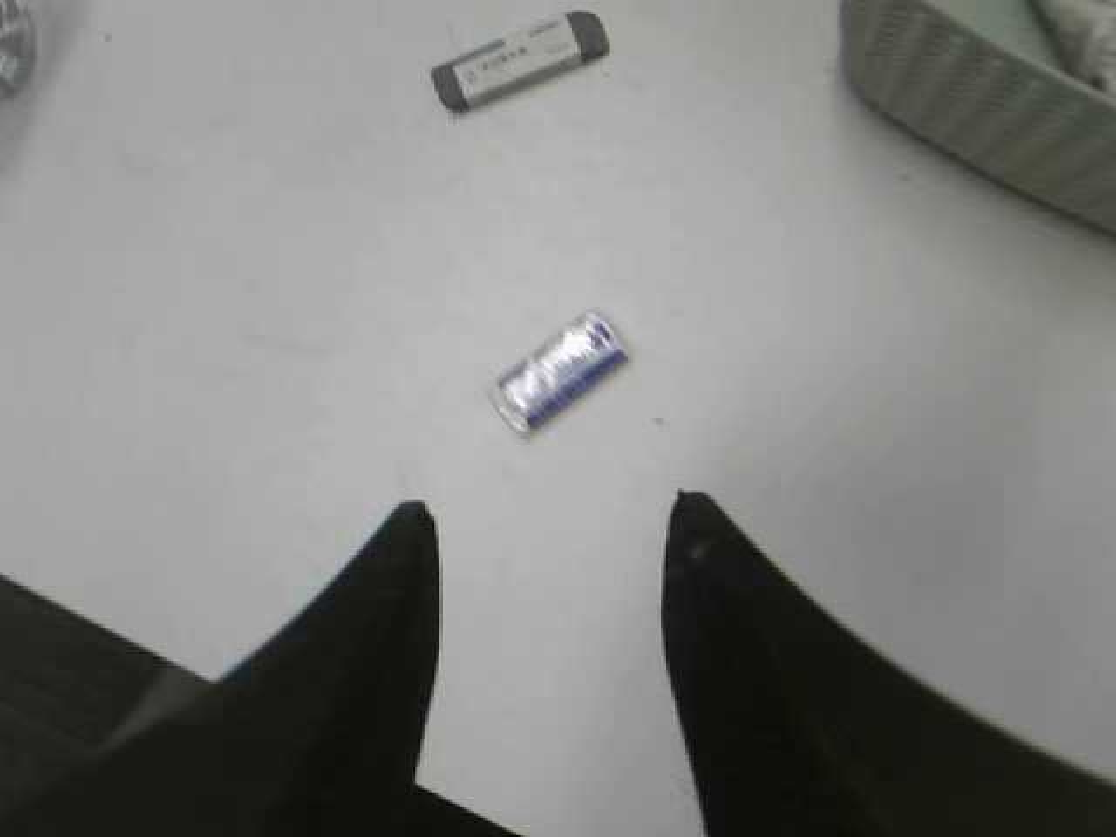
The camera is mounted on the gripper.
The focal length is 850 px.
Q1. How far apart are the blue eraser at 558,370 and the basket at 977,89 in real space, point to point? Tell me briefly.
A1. roughly 0.15 m

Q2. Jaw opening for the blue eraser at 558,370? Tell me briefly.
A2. Somewhere near 0.02 m.

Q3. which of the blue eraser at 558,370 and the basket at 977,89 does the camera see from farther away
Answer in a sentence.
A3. The blue eraser is deeper.

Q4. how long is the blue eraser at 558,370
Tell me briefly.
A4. Looks like 0.05 m.

